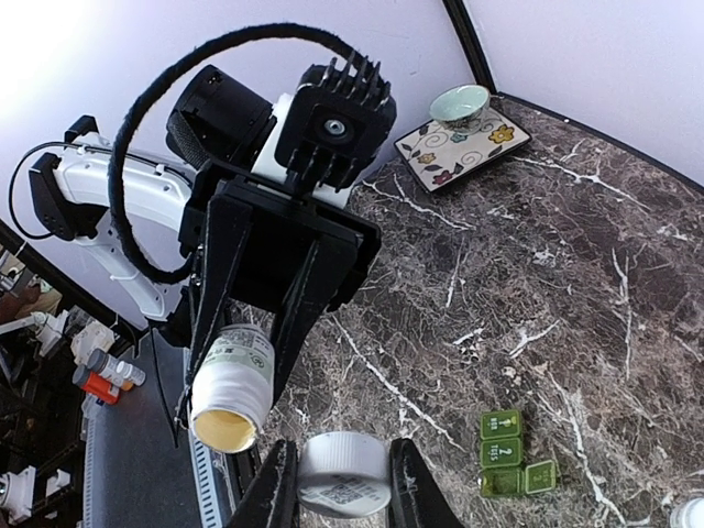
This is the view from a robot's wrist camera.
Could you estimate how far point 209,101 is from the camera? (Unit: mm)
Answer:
220mm
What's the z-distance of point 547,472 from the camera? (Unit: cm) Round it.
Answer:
26cm
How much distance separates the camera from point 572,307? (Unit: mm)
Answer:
376mm
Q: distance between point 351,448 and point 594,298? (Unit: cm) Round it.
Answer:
41cm
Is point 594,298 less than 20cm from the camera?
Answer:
no
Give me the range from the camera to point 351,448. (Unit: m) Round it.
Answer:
0.08m
